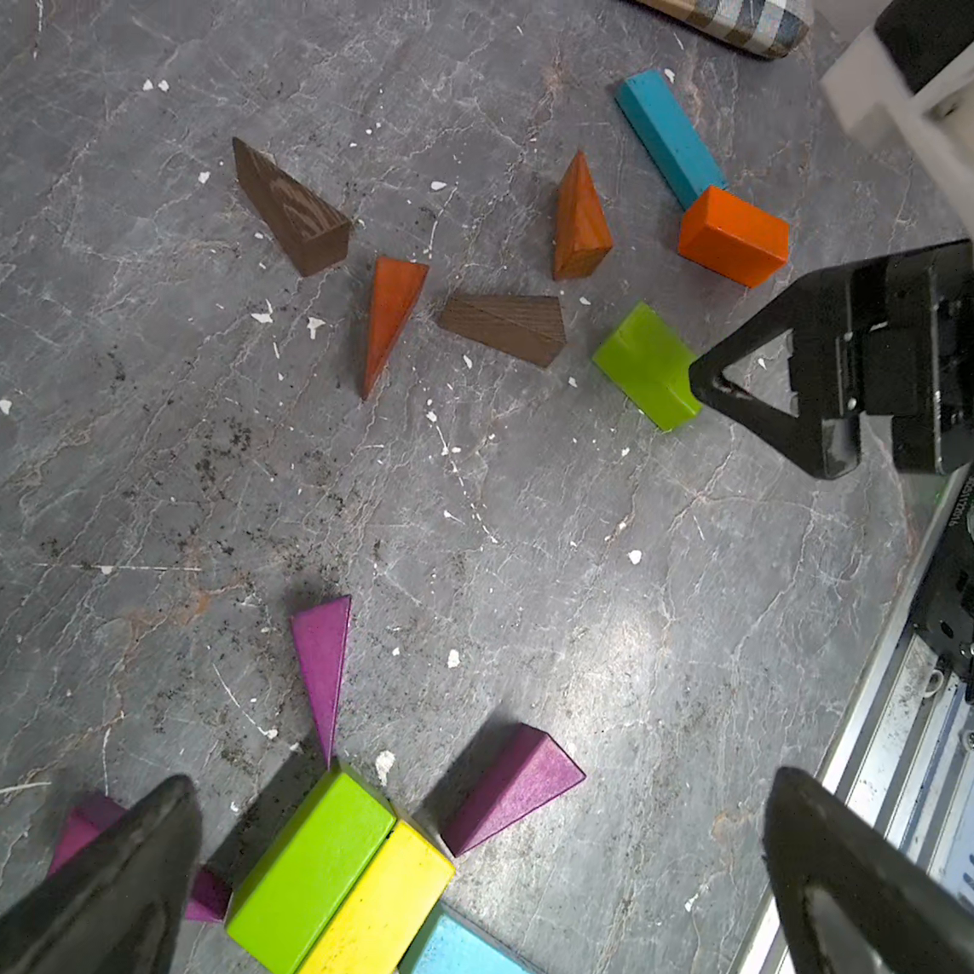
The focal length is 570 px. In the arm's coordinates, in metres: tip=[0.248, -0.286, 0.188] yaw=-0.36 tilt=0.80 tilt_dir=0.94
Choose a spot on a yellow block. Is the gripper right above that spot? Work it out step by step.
Yellow block: at (374, 928)
Going straight down, the gripper lands at: (377, 726)
Error right in the picture ~ -0.001 m
Error up in the picture ~ -0.063 m
Picture right, in the arm's axes = (cos(yaw), sin(yaw)) = (cos(-0.36), sin(-0.36)) = (0.936, -0.352)
Picture up, in the arm's axes = (-sin(yaw), cos(yaw)) = (0.352, 0.936)
Move = error right * picture right + error up * picture up = -0.001 * (0.936, -0.352) + (-0.063) * (0.352, 0.936) = (-0.023, -0.059) m
Target = tip + move = (0.248, -0.286) + (-0.023, -0.059) = (0.225, -0.345) m
Length of the move = sqrt((-0.023)**2 + (-0.059)**2) = 0.063 m
Lined up (within 0.02 m)? 0.063 >= 0.02, so no
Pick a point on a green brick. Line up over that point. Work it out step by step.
Green brick: at (294, 889)
Going straight down, the gripper lands at: (377, 726)
Error right in the picture ~ -0.030 m
Error up in the picture ~ -0.049 m
Picture right, in the arm's axes = (cos(yaw), sin(yaw)) = (cos(-0.36), sin(-0.36)) = (0.936, -0.352)
Picture up, in the arm's axes = (-sin(yaw), cos(yaw)) = (0.352, 0.936)
Move = error right * picture right + error up * picture up = -0.030 * (0.936, -0.352) + (-0.049) * (0.352, 0.936) = (-0.045, -0.035) m
Target = tip + move = (0.248, -0.286) + (-0.045, -0.035) = (0.203, -0.321) m
Length of the move = sqrt((-0.045)**2 + (-0.035)**2) = 0.057 m
Lined up to begin with (within 0.02 m)? 0.057 >= 0.02, so no
